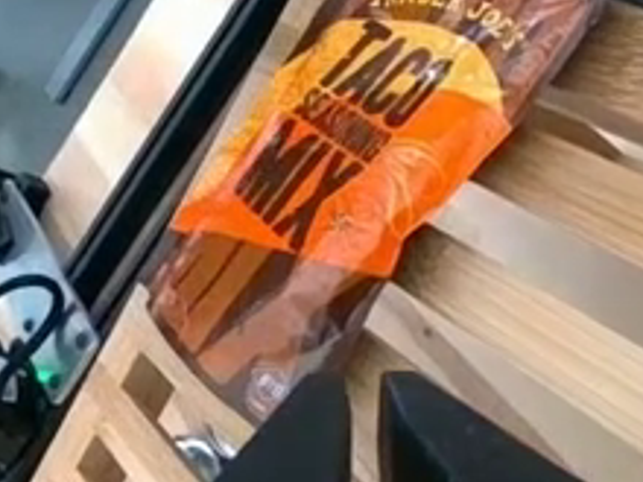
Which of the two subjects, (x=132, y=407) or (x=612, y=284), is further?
(x=132, y=407)

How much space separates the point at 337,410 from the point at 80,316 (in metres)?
0.467

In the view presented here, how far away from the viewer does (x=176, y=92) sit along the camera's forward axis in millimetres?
544

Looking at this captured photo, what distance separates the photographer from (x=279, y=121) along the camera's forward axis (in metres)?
0.229

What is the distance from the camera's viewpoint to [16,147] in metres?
2.215

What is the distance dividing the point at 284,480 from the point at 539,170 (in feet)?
0.395

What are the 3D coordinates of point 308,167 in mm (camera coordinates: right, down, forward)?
(-3, -17, 215)

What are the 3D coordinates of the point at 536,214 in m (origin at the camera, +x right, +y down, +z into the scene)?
(0.040, -0.005, 0.179)

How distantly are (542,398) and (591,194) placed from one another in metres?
0.038

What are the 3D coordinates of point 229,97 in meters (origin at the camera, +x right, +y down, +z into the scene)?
(-0.053, -0.081, 0.534)

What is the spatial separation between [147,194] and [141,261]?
0.043m

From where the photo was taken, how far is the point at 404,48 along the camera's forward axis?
213 millimetres

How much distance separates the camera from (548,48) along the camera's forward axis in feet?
0.608

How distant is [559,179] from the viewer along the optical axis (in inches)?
7.04

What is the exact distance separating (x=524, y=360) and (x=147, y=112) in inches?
18.05

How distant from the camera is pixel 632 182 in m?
0.169

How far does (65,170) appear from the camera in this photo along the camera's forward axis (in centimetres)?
64.0

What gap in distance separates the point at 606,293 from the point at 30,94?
2242 mm

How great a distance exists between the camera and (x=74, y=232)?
0.610 meters
